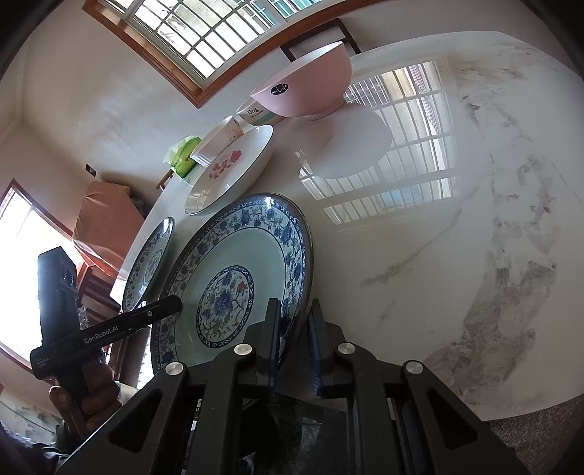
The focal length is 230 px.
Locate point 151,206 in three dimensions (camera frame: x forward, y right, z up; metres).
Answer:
(2.219, -1.623, 0.484)

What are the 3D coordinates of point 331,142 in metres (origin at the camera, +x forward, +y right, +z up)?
(0.215, 0.043, 0.111)

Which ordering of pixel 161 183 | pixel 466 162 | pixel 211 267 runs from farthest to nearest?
pixel 161 183
pixel 211 267
pixel 466 162

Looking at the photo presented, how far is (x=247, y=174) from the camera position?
0.740 feet

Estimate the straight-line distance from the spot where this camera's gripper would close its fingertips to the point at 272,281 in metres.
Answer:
0.029

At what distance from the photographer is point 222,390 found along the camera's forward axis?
0.056m

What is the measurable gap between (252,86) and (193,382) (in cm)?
137.3

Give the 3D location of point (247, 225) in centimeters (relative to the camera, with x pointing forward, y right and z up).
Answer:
(19.4, -3.9, 2.0)

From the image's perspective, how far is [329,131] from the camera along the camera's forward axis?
23.3cm

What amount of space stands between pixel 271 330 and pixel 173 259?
0.270 meters

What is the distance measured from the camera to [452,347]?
73mm

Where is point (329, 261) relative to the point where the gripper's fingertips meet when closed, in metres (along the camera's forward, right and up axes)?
(0.010, 0.022, 0.028)

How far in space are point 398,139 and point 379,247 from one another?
0.353 ft

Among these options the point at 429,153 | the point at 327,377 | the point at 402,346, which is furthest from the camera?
the point at 429,153

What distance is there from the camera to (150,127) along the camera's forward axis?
4.322 ft

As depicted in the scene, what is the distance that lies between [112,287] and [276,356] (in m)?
3.063

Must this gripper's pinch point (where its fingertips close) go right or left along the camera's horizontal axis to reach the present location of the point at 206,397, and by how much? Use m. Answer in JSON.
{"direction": "left", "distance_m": 0.026}

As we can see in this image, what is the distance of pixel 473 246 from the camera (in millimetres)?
88

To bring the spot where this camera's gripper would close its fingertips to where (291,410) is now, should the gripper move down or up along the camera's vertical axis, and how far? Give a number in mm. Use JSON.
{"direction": "down", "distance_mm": 51}

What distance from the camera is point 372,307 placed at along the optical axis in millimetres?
108

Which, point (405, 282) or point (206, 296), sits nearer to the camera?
point (405, 282)

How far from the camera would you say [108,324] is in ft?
0.394

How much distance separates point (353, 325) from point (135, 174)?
2477 mm

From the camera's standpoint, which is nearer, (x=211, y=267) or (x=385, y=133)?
(x=385, y=133)

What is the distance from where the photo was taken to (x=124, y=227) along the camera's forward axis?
1.834m

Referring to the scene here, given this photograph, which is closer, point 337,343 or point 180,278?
point 337,343

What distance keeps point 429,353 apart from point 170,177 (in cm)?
185.4
